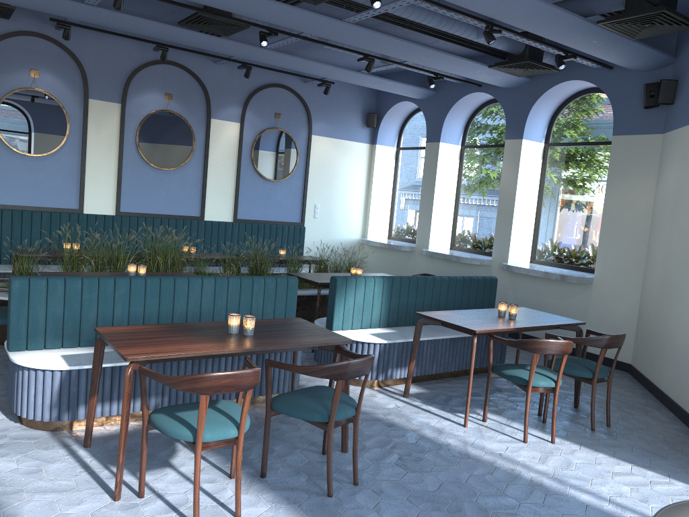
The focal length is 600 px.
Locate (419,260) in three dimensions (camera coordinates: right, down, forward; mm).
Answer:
(1214, 38, 9658)

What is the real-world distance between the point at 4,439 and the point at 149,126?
5.64m

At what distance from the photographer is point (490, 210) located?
9.11 metres

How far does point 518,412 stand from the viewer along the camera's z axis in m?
5.04

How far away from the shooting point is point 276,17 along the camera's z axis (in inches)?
233

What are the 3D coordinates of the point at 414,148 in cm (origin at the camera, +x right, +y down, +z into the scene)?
(124, -194, 1051)

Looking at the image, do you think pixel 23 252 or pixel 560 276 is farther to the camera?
pixel 560 276

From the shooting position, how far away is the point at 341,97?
10212 millimetres

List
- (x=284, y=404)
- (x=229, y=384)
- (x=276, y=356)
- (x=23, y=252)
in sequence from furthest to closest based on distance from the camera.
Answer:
1. (x=23, y=252)
2. (x=276, y=356)
3. (x=284, y=404)
4. (x=229, y=384)

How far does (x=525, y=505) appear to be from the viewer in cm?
344

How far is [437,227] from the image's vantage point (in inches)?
376

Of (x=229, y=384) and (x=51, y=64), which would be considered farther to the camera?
(x=51, y=64)

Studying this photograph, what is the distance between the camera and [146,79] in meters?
8.34

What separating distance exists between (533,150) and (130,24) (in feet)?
17.6

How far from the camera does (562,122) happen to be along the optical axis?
26.6 ft

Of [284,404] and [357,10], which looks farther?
[357,10]

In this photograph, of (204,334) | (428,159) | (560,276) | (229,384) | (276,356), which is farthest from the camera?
(428,159)

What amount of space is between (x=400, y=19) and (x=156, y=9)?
326 centimetres

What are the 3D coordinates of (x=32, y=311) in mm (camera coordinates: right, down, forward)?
(-2094, 355, 4007)

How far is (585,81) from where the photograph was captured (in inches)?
290

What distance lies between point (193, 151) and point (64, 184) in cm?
183

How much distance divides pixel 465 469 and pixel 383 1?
14.5 ft

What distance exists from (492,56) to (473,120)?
3.83 feet
